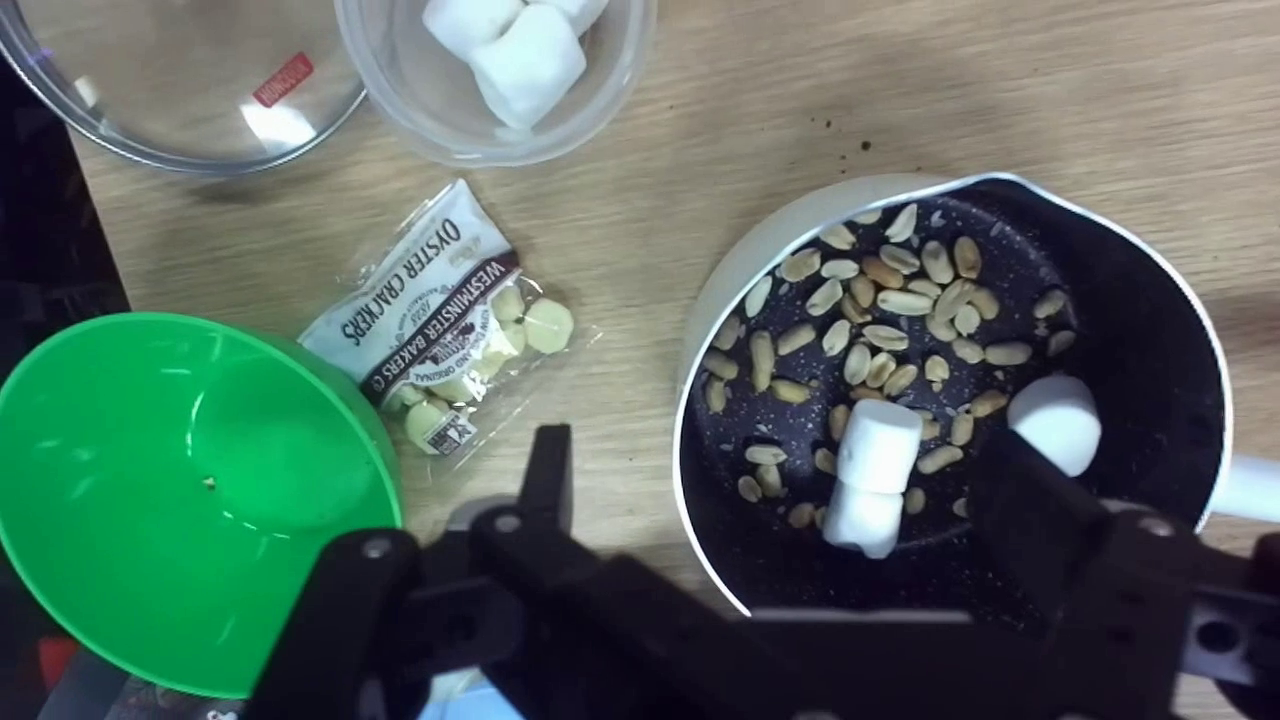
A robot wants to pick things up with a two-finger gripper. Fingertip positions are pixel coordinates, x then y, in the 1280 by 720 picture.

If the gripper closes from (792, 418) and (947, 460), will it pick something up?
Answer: Yes

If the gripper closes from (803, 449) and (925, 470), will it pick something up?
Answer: Yes

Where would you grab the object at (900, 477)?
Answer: [[803, 458], [923, 474]]

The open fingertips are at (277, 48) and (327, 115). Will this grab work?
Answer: Yes

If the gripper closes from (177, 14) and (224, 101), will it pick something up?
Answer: No

